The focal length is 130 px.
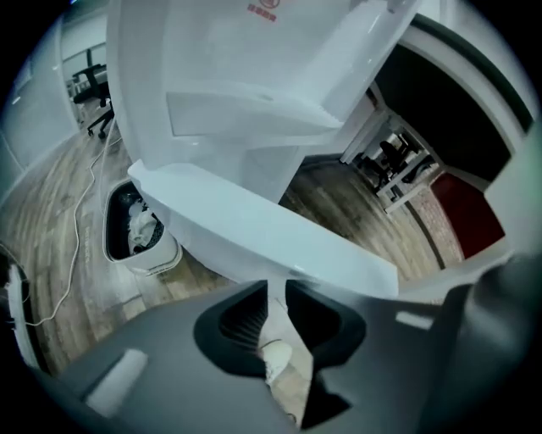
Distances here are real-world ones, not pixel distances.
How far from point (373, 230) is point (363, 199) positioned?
301 mm

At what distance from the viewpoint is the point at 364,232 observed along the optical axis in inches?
30.49

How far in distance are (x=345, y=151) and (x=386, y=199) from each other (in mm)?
760

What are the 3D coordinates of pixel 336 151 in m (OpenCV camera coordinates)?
(0.616, -0.631, 1.063)

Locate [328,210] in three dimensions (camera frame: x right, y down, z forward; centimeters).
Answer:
(35.0, -4.3, 75.6)

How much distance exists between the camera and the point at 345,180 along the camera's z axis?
1031mm

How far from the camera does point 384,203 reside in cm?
112.9

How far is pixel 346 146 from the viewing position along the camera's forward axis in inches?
43.07

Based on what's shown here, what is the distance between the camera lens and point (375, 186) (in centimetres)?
125.6

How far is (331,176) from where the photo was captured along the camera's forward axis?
974 mm

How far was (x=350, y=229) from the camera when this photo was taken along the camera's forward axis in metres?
0.743

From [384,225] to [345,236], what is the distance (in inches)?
22.71

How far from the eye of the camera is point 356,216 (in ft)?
2.702
